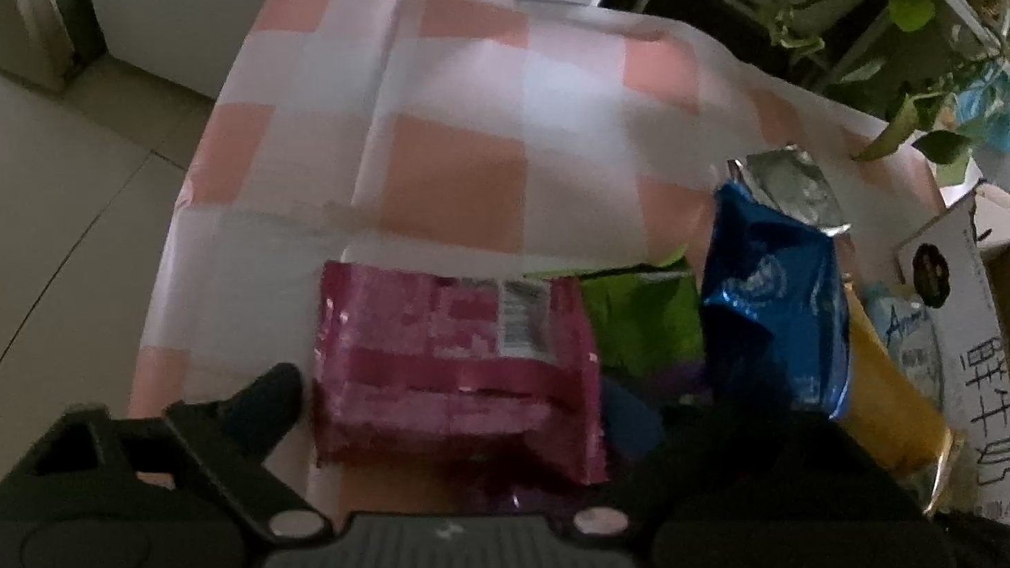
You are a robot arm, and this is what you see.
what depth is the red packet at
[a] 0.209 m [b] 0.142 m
[b]
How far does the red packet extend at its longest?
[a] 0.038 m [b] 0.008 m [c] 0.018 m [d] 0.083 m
[d]
